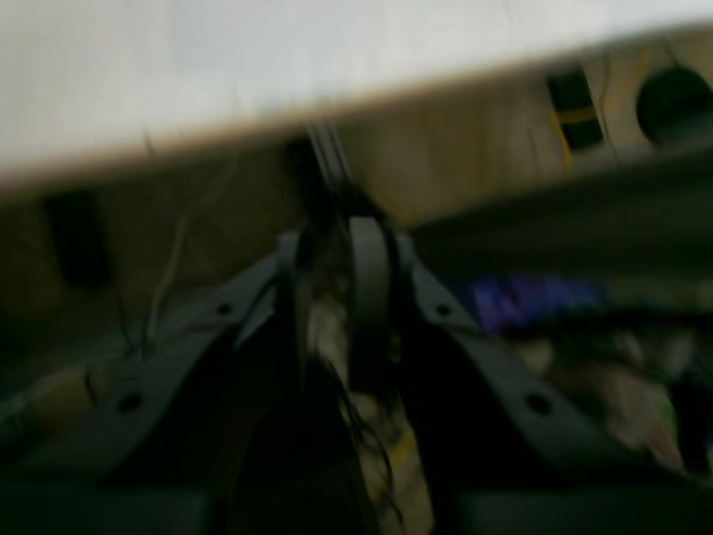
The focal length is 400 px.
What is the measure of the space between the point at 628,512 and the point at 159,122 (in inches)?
6.19

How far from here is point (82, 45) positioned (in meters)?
0.135

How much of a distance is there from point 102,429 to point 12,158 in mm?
128

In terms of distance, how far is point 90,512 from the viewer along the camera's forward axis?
39 millimetres

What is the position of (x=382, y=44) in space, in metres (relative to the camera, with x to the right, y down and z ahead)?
(0.010, -0.085, 0.154)

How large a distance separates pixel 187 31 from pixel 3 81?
64 mm

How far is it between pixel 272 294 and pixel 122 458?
0.045 metres

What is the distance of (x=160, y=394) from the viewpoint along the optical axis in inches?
2.37

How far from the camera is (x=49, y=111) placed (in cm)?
13.3

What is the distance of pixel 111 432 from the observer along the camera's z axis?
0.053m

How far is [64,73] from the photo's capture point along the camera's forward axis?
0.134 m

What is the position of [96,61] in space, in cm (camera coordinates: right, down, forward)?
(-9.0, -7.2, 13.6)

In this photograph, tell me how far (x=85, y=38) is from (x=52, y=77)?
18mm

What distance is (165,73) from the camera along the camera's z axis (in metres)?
0.139

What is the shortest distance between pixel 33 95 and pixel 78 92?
1.5 centimetres

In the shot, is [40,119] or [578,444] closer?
[578,444]

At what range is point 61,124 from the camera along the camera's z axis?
13.4 cm

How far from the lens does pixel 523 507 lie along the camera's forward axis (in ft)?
0.137

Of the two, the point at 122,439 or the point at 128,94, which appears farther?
the point at 128,94

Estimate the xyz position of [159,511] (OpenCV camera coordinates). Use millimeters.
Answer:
(-20, 25, 40)
